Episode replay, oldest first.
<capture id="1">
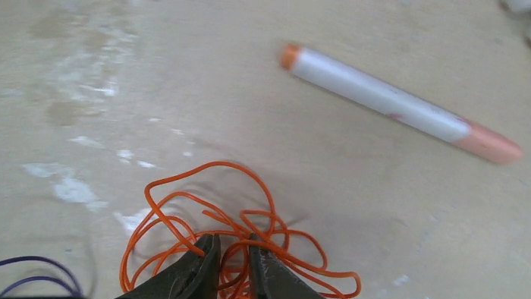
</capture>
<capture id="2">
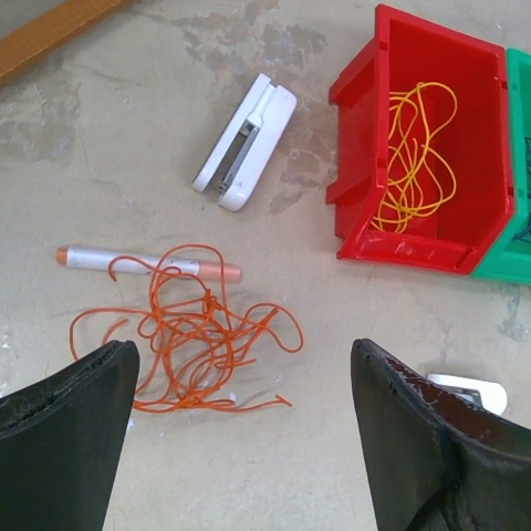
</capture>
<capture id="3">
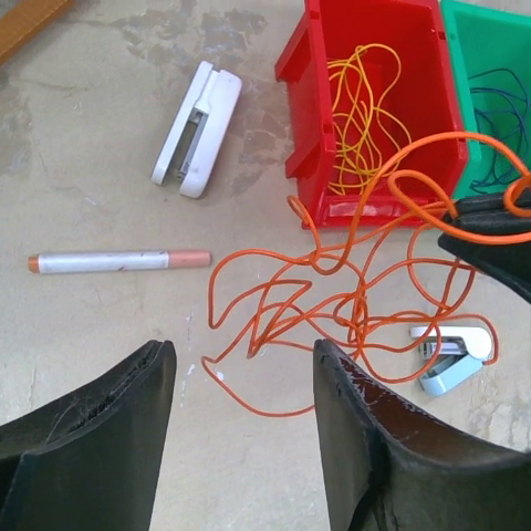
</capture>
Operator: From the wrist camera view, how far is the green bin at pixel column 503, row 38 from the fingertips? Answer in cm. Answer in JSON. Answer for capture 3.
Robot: {"value_cm": 42.0}
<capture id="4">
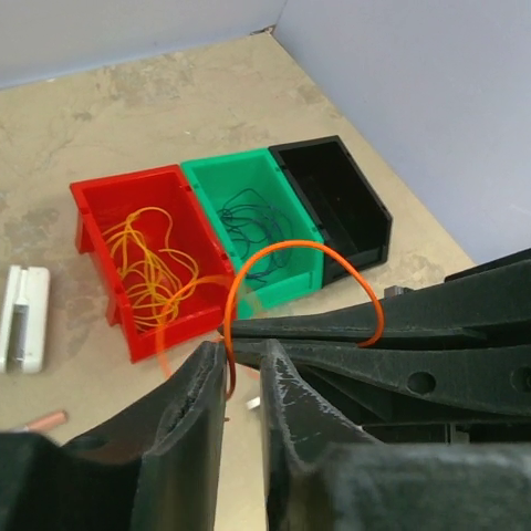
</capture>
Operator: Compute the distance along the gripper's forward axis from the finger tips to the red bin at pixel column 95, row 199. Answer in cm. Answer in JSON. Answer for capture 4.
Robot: {"value_cm": 29.5}
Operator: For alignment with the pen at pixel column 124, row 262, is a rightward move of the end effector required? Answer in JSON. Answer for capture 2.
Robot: {"value": false}
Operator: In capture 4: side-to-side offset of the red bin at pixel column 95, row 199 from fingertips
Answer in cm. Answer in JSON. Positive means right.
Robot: {"right_cm": -16.6}
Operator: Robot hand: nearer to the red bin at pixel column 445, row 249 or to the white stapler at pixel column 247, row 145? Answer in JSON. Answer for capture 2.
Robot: {"value": "white stapler"}
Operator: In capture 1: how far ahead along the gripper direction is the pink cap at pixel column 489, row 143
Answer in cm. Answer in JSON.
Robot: {"value_cm": 3.5}
